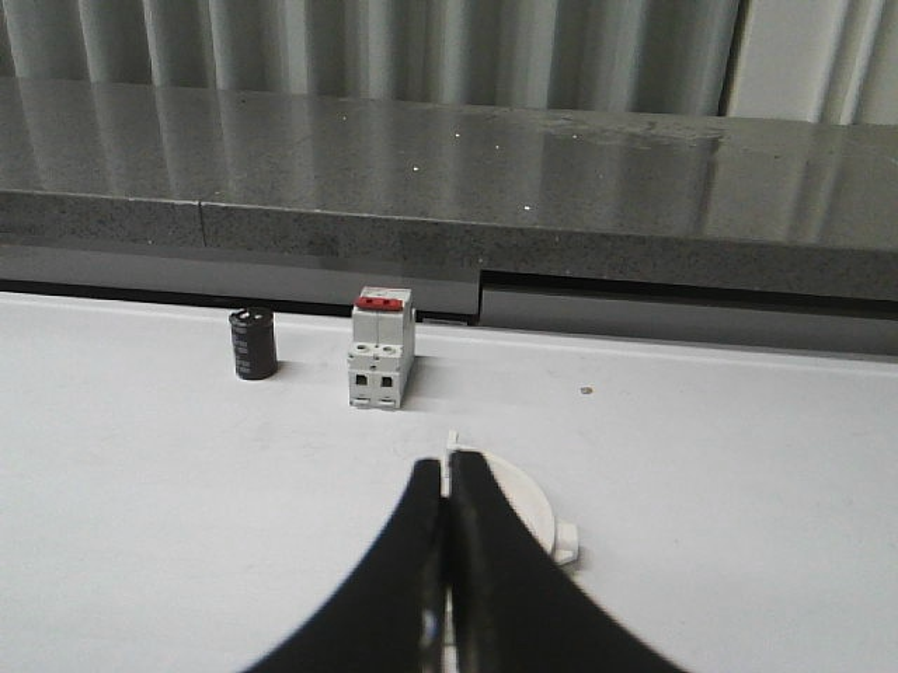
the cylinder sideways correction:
left by 14.4 cm
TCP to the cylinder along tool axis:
36.1 cm
